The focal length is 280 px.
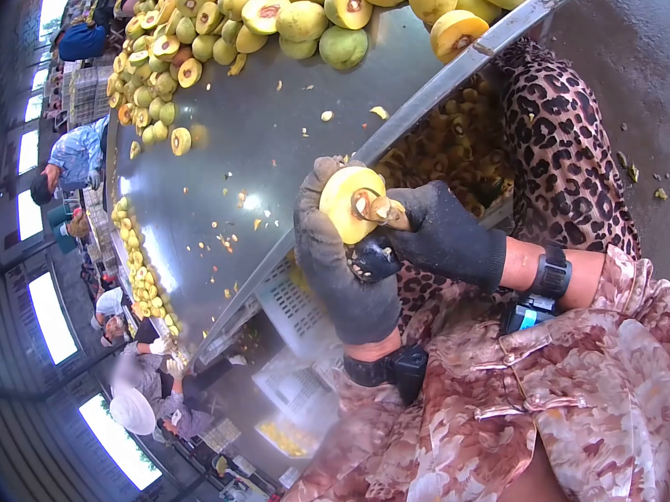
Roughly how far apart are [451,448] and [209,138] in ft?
2.01

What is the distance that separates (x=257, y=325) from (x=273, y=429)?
70.4cm

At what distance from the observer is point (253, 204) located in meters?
0.50

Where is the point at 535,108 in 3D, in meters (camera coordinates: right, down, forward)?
(0.189, -0.139, 0.191)

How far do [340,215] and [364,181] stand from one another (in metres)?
0.04

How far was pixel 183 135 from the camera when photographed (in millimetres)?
500

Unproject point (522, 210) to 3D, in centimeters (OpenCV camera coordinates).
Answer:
(22.5, -4.9, 28.1)

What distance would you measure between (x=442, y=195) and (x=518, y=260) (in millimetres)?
89

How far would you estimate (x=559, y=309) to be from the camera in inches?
7.88

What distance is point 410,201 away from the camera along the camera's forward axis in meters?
0.23

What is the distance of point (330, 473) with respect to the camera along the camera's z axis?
167 millimetres

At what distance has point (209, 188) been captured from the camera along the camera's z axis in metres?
0.56

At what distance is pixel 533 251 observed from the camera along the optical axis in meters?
0.21

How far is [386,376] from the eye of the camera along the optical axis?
27.9 cm

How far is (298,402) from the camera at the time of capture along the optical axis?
1.17 m

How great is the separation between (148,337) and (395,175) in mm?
1584

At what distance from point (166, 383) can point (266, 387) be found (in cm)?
74.9

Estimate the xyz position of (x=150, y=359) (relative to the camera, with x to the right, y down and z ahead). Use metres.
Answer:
(-1.190, 0.680, 1.392)
